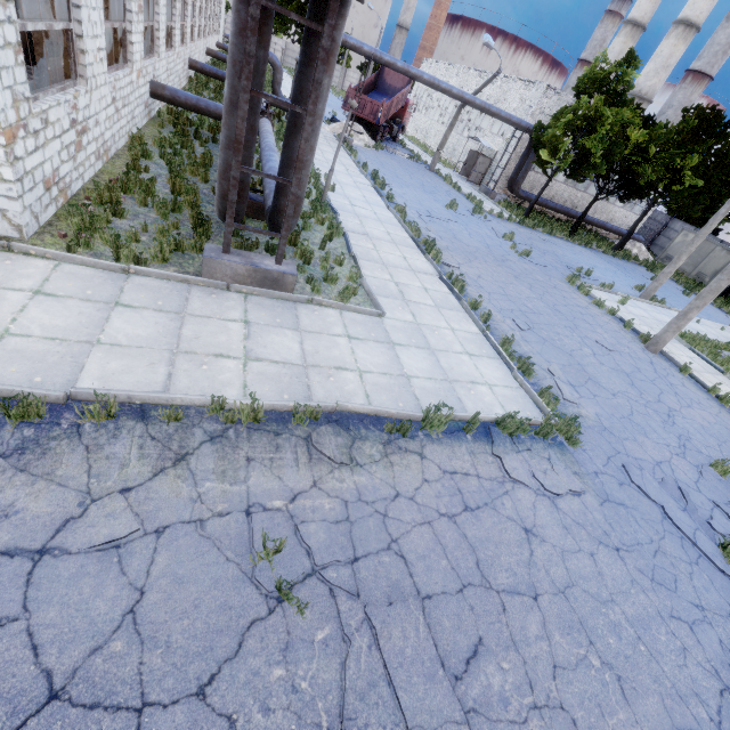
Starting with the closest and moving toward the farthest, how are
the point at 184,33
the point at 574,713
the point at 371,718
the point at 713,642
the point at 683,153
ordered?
the point at 371,718, the point at 574,713, the point at 713,642, the point at 184,33, the point at 683,153

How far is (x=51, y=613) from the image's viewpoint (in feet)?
9.64

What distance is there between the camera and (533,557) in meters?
4.91

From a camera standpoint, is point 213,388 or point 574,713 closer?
point 574,713

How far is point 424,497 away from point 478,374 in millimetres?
3777

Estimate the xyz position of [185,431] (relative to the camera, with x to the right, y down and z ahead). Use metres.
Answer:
(-2.24, 0.83, 4.56)

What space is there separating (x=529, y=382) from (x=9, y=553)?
348 inches

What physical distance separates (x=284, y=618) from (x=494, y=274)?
13467 mm

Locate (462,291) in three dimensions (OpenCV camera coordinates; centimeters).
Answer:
(300, -227, 1124)

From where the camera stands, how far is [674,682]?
426 centimetres

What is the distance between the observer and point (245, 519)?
3.94m

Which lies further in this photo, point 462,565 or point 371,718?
point 462,565

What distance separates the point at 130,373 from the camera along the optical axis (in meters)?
4.86

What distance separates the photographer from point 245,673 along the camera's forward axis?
3.06m

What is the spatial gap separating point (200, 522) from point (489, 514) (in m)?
3.80

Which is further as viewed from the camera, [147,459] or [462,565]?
[462,565]

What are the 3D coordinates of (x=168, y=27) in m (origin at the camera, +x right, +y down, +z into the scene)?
(-9.43, -16.15, 17.48)

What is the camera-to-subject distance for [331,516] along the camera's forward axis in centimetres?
437

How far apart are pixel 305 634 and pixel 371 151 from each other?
29.8 m

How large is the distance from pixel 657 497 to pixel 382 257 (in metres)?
8.91

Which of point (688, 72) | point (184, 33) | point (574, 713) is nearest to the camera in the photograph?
point (574, 713)

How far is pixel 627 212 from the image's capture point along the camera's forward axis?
117ft

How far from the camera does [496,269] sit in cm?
1467
